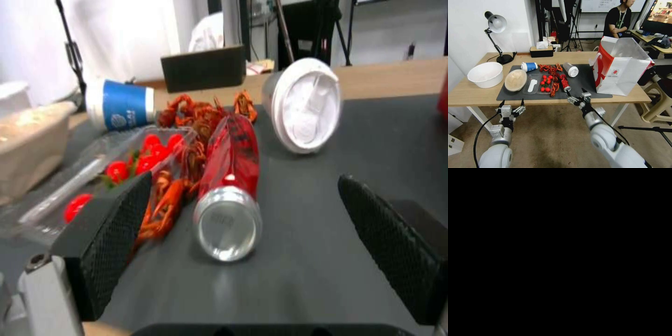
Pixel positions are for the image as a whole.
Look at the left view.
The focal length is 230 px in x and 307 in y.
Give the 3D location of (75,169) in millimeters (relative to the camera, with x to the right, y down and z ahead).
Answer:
(-243, -1, 368)

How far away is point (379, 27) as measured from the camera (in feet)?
7.548

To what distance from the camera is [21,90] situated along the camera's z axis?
47.2 centimetres

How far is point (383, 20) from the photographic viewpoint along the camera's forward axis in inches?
89.46

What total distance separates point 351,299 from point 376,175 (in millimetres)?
141

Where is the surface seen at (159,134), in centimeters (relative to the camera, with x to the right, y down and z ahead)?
(-10.5, -4.5, 36.8)

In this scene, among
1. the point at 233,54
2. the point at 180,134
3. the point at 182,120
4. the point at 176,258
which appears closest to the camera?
the point at 176,258

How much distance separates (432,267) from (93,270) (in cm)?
10.4

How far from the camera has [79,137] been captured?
19.74 inches

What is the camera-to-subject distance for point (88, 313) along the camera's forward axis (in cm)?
7.1

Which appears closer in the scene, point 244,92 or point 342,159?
point 342,159

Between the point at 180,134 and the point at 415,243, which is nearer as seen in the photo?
the point at 415,243

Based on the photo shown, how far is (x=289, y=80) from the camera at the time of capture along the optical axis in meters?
0.274

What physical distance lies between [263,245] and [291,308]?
0.172 feet

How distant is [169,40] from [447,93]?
0.663m

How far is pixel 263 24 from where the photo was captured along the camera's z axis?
1693 millimetres

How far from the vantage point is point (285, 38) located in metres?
2.451

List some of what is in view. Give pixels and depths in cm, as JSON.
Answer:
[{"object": "red drink can", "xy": [229, 186], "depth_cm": 16.9}]
